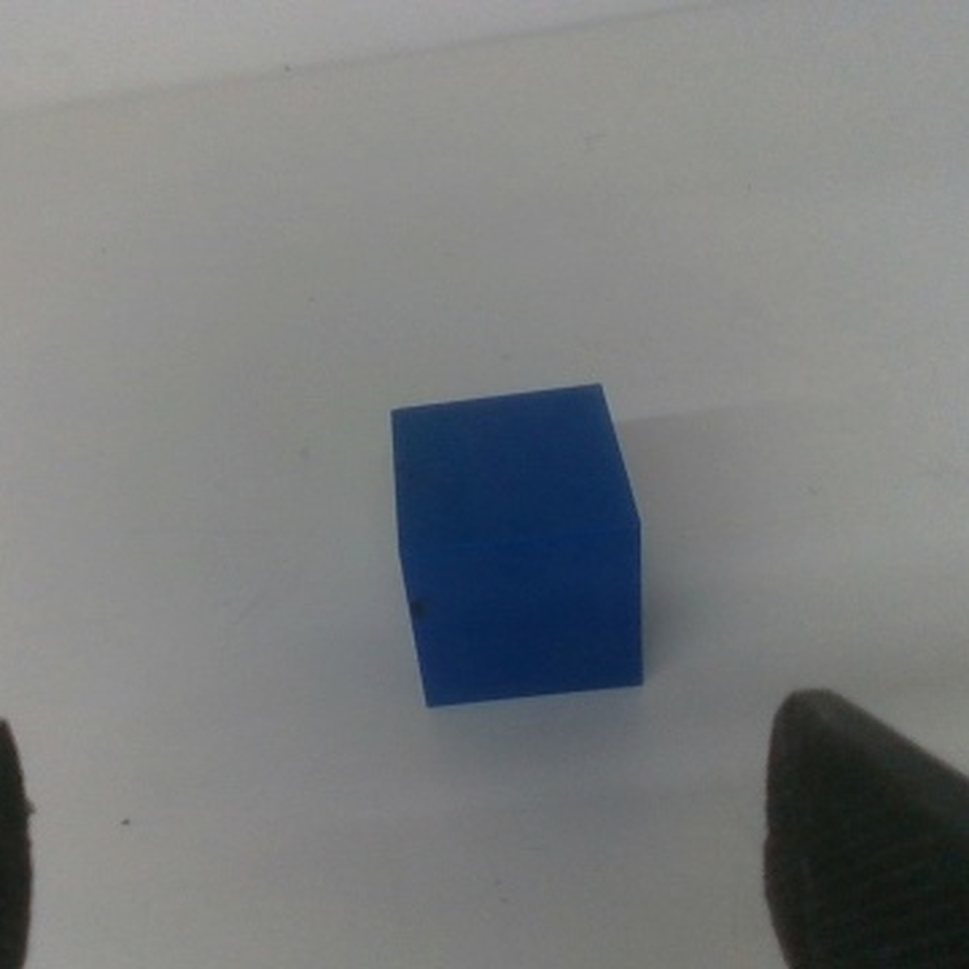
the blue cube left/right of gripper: right
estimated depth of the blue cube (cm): 25
